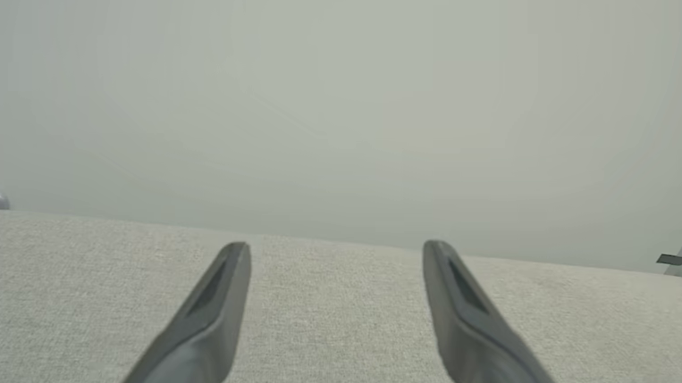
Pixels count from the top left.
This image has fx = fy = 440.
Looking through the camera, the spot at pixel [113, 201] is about 636 mm away.
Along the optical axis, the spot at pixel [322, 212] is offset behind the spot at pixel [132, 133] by 98 mm.
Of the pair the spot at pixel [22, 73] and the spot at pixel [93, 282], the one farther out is the spot at pixel [22, 73].
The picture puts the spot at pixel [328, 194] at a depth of 683 mm.
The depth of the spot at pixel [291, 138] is 637 mm.
